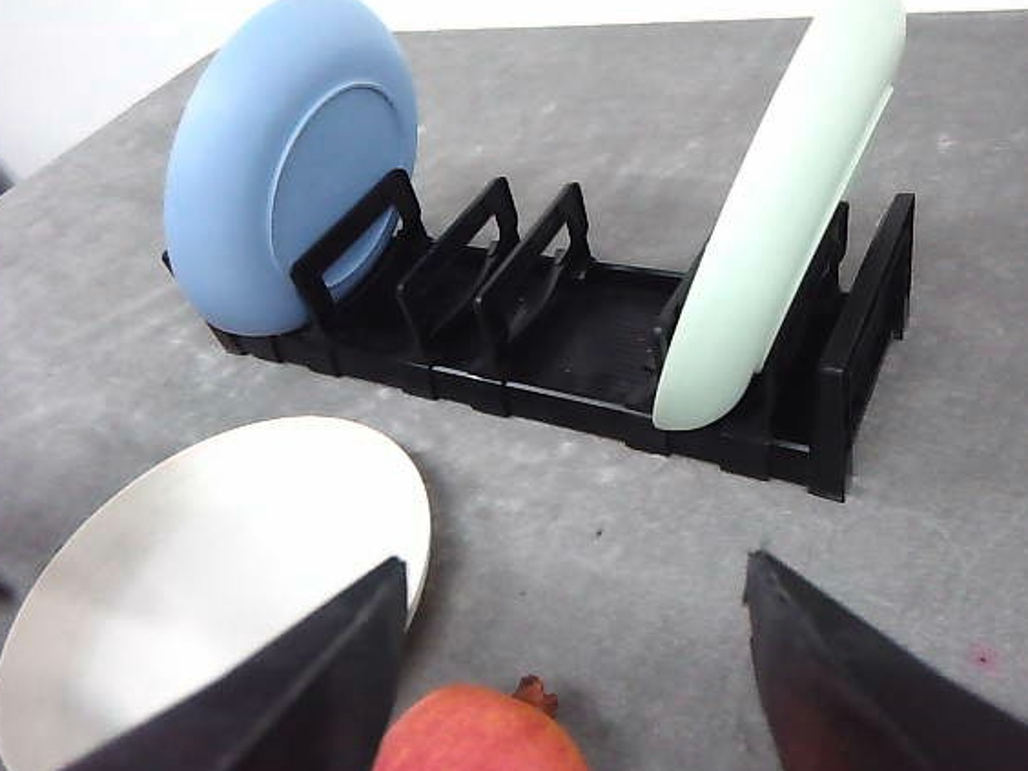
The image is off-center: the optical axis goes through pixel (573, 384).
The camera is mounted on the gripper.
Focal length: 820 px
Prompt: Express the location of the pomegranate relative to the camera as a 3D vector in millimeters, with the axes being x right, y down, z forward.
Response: (-27, 107, 239)

